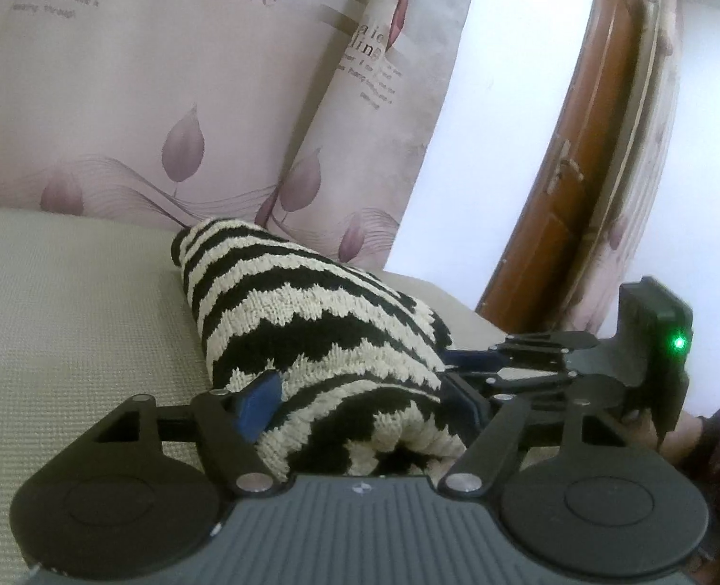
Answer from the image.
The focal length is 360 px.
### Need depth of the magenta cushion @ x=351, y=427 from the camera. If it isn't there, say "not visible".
not visible

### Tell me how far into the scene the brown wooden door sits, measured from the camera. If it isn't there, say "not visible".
95.5 centimetres

